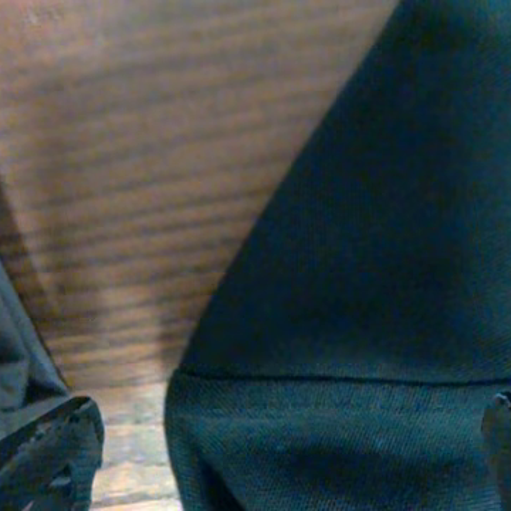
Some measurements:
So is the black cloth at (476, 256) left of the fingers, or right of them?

right

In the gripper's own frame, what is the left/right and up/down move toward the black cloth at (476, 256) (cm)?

right by 4.5 cm; up by 2.3 cm

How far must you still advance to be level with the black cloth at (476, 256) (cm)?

approx. 3.0 cm

